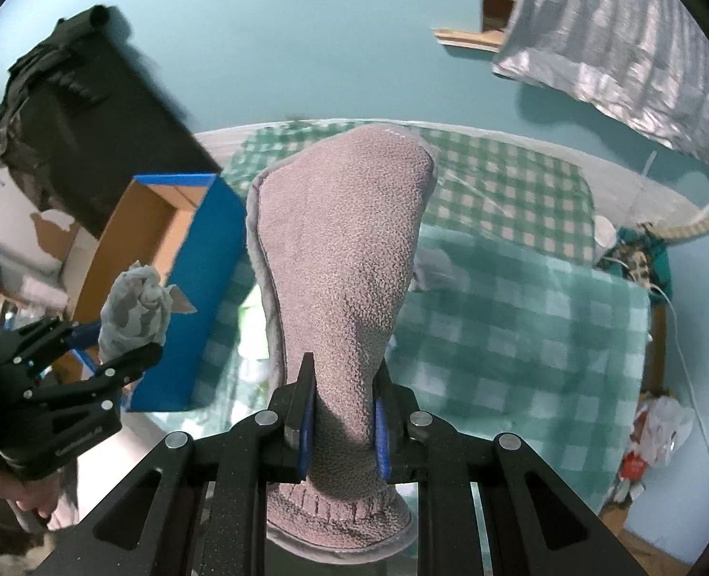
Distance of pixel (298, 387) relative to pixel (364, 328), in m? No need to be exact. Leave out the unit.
0.03
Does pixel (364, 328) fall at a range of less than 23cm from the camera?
Yep.
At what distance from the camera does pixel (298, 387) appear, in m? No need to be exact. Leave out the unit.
0.09
